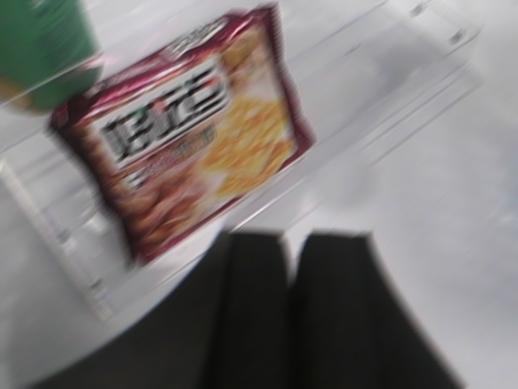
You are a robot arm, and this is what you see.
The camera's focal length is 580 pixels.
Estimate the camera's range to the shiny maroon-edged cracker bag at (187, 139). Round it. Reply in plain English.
About 34 cm.

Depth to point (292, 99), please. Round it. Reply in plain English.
It's 39 cm away.

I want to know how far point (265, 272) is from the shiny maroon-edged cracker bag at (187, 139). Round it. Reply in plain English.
It's about 25 cm.

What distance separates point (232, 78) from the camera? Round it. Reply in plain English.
About 34 cm from the camera.

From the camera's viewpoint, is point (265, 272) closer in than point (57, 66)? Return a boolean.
True

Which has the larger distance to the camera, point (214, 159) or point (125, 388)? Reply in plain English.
It would be point (214, 159).

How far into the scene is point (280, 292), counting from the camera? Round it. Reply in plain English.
9 cm from the camera.

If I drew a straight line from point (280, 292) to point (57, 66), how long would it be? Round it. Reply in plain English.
Close to 26 cm.

